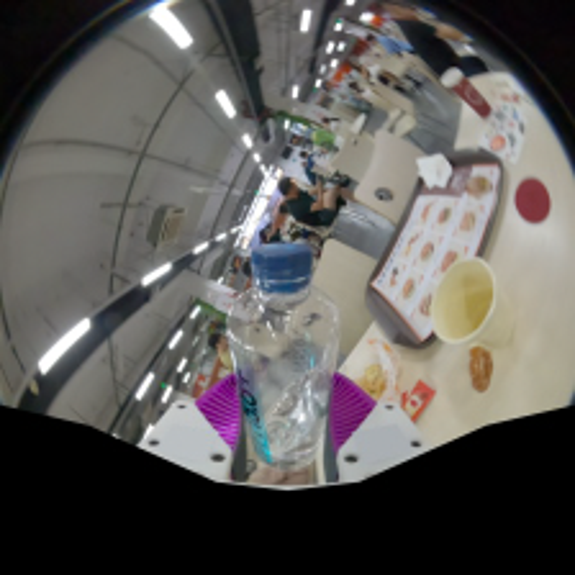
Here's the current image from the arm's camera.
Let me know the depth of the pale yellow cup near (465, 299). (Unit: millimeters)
The z-distance from the camera to the pale yellow cup near (465, 299) is 207 millimeters.
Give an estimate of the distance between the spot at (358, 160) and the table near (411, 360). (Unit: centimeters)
As the crow flies, the spot at (358, 160) to the table near (411, 360) is 154.9 centimeters.
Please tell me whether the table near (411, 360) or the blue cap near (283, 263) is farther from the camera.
Of the table near (411, 360) and the blue cap near (283, 263), the more distant from the viewpoint is the table.
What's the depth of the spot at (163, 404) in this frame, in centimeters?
The depth of the spot at (163, 404) is 490.3 centimeters.
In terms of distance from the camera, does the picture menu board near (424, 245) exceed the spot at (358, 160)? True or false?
False
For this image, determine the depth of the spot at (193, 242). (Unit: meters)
The spot at (193, 242) has a depth from the camera of 6.078 meters.
